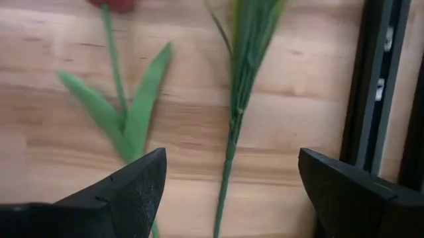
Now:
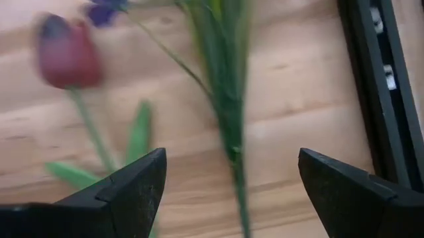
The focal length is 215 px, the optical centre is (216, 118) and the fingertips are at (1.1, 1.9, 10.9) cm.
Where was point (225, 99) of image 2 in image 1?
[245, 63]
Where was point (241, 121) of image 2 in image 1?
[251, 88]
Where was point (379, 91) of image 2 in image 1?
[368, 99]
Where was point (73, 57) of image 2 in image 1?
out of view
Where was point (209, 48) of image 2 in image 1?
[246, 13]
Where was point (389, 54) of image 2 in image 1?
[386, 70]
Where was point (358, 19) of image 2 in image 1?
[375, 34]
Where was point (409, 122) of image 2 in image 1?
[379, 130]
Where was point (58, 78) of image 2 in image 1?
out of view
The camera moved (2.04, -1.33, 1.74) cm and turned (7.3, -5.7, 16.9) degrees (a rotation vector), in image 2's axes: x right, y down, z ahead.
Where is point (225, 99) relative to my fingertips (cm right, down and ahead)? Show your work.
In image 1: (245, 63)
Lens distortion: small
Corrected for the turn = (245, 63) rotated by (-7.3, 5.7, -16.9) degrees = (253, 81)
Parallax in x = 253 − 225 = 28 px
Pixels from centre = 253 − 216 = 37 px
Depth = (focal length × move right − pixels from centre × move ahead) ÷ parallax = (215 × 2.04 − 37 × 1.74) ÷ 28 = (438.6 − 64.38) ÷ 28 = 374.22 ÷ 28 = 13.4 cm
Right of the camera = (x − centre x) × depth ÷ focal length = (225 − 216) × 13.4 ÷ 215 = 0.6 cm
Down from the camera = (y − centre y) × depth ÷ focal length = (99 − 118) × 13.4 ÷ 215 = -1.2 cm
Offset = (right, down, depth) − fingertips = (0.6, -1.2, 13.4) − (1.1, 1.9, 10.9) = (-0.5, -3.1, 2.5) cm
If I closed now, would that point be between the fingertips? no
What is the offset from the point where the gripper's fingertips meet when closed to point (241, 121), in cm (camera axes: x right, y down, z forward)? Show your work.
In image 1: (251, 88)
Lens distortion: small
Corrected for the turn = (251, 88) rotated by (-7.3, 5.7, -16.9) degrees = (266, 103)
Parallax in x = 266 − 241 = 25 px
Pixels from centre = 266 − 216 = 50 px
Depth = (focal length × move right − pixels from centre × move ahead) ÷ parallax = (215 × 2.04 − 50 × 1.74) ÷ 25 = (438.6 − 87) ÷ 25 = 351.6 ÷ 25 = 14.1 cm
Right of the camera = (x − centre x) × depth ÷ focal length = (241 − 216) × 14.1 ÷ 215 = 1.6 cm
Down from the camera = (y − centre y) × depth ÷ focal length = (121 − 118) × 14.1 ÷ 215 = 0.2 cm
Offset = (right, down, depth) − fingertips = (1.6, 0.2, 14.1) − (1.1, 1.9, 10.9) = (0.5, -1.7, 3.2) cm
If I closed now, would that point be between the fingertips? no
